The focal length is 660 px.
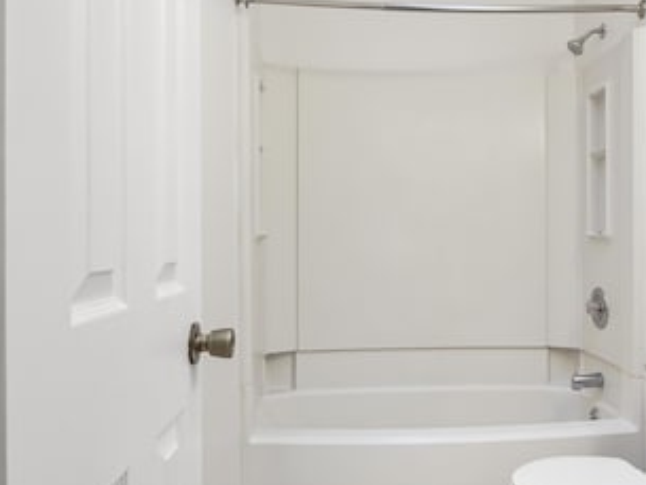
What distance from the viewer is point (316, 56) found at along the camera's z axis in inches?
122

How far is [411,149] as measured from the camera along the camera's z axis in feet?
10.0

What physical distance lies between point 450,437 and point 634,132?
1.27 m

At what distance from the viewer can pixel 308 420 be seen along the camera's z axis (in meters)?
2.97

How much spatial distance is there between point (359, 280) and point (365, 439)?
2.93 feet

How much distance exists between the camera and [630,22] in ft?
7.78

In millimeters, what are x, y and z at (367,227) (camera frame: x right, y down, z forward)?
(215, -68, 3056)

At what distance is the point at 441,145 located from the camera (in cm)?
305

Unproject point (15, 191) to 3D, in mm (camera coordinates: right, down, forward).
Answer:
(-213, -35, 491)

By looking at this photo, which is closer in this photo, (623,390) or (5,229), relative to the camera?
(5,229)

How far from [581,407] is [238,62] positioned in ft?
6.64

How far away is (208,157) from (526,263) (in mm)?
1707

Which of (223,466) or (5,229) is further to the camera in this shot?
(223,466)

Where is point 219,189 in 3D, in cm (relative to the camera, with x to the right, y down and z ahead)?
(-32, -16, 211)

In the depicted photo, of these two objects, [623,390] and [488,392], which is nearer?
[623,390]

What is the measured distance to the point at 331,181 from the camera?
10.0 ft

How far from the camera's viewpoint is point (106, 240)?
698 millimetres

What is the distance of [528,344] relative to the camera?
2.99 metres

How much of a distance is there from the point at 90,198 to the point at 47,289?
14 cm

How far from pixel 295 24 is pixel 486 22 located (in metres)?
0.89

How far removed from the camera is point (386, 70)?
307 centimetres

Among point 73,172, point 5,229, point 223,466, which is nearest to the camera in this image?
point 5,229

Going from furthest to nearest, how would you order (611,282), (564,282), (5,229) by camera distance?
(564,282)
(611,282)
(5,229)
